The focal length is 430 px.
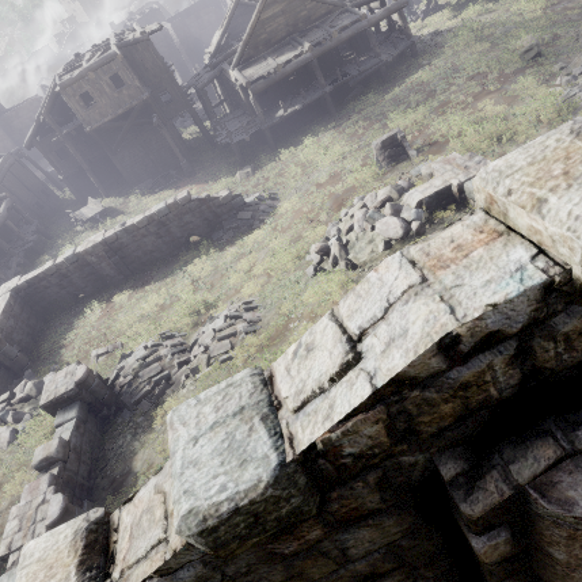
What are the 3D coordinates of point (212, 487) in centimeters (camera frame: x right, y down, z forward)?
(-39, 97, 209)

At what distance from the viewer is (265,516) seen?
2.09 m

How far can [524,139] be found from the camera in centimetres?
1532

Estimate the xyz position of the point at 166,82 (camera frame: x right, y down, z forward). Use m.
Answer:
(-9.32, -15.52, 33.17)

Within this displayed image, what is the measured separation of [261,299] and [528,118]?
1201 centimetres

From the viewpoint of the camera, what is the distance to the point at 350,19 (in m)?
28.3

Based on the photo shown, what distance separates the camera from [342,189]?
19.0m

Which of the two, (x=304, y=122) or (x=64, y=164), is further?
(x=64, y=164)

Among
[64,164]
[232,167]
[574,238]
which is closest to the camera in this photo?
[574,238]

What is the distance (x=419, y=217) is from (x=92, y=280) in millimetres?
17309

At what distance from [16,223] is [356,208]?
31.5 meters

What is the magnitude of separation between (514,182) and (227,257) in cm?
1881

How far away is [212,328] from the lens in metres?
14.8

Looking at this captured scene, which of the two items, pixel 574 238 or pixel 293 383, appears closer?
pixel 574 238

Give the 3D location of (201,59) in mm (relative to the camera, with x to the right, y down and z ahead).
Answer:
(-14221, -36683, 70650)

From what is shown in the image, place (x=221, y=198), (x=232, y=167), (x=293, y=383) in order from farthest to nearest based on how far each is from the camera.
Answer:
1. (x=232, y=167)
2. (x=221, y=198)
3. (x=293, y=383)

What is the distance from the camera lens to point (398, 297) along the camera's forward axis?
2122 millimetres

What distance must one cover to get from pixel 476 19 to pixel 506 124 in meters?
17.2

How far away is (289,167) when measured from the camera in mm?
25485

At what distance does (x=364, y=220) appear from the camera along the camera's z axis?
14008 millimetres

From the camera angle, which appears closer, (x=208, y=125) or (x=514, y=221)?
(x=514, y=221)

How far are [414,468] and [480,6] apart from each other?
3967cm

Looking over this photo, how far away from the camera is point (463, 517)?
232 centimetres
